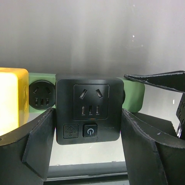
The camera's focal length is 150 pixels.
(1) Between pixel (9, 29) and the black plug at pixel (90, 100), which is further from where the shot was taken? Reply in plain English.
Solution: pixel (9, 29)
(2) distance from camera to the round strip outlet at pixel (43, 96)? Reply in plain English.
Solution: Depth: 164 millimeters.
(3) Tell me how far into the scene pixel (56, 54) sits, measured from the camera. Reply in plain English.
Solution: The depth is 223 millimeters.
